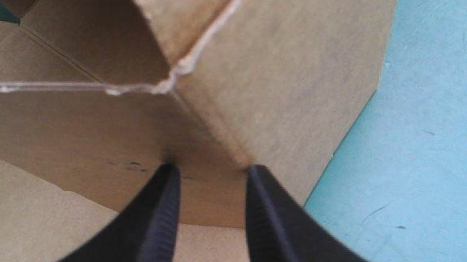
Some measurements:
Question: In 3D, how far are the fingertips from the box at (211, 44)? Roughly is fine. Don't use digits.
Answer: Six centimetres.

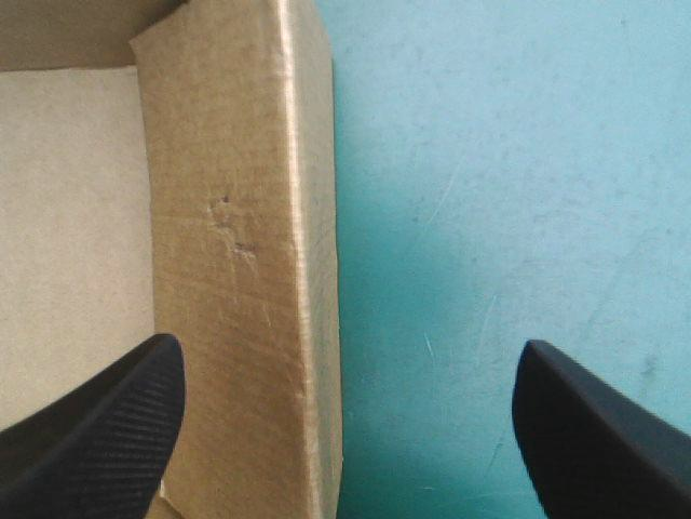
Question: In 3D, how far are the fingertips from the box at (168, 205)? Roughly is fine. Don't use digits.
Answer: Ten centimetres.

